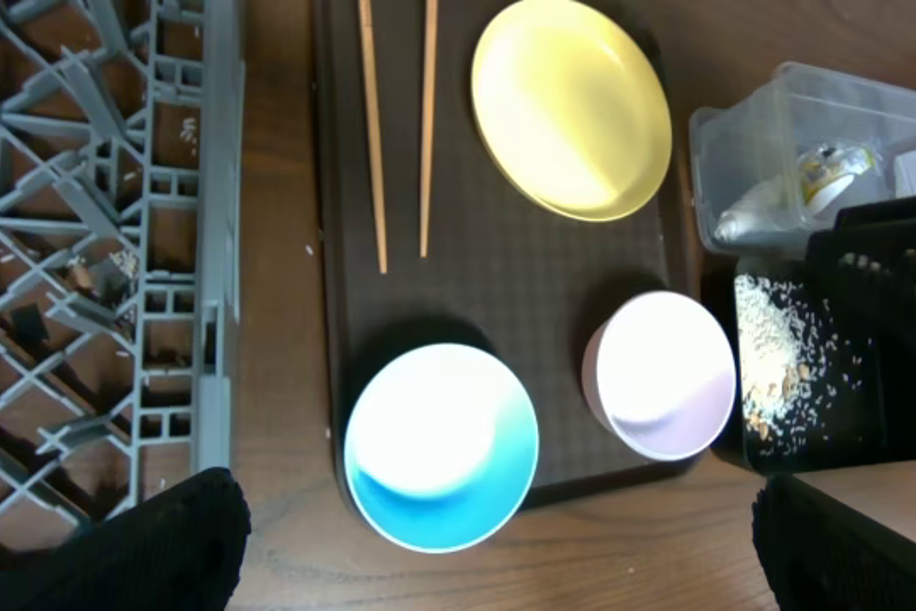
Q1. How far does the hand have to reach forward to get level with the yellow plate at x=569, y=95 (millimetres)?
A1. 410

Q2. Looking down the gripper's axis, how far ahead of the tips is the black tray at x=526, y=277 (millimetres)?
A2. 311

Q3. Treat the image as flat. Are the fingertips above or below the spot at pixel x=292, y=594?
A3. above

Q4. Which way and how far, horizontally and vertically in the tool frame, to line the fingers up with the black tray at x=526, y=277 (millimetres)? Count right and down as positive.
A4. 20, 91

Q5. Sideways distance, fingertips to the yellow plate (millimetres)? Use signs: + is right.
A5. 56

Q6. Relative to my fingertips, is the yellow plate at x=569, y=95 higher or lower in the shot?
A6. higher

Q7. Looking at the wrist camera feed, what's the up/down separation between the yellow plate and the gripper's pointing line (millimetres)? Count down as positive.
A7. -28

